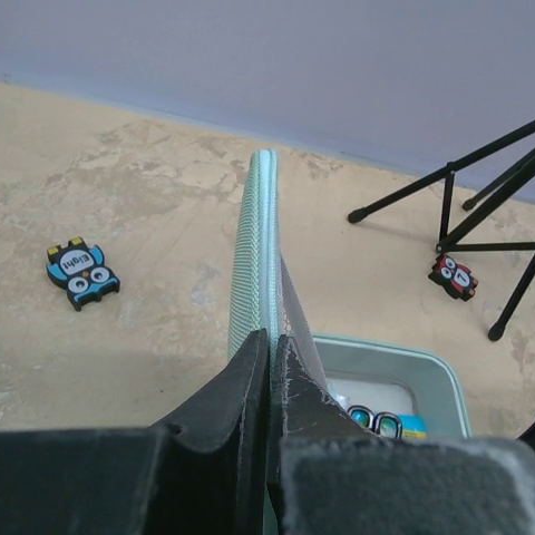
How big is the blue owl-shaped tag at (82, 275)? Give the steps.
True size ≈ 6.5 cm
Edge pixels: (65, 246), (97, 301)
Size in the image = √((97 − 65)² + (301 − 246)²) = 64 px
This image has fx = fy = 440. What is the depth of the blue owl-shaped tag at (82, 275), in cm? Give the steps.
Depth = focal length × true size / size in the image = 440 × 6.5 / 64 = 44.7 cm
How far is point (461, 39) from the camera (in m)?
0.591
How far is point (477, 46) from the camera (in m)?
0.602
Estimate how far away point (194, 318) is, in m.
0.473
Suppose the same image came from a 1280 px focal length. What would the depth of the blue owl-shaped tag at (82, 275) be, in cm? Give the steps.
Depth = focal length × true size / size in the image = 1280 × 6.5 / 64 = 130.0 cm
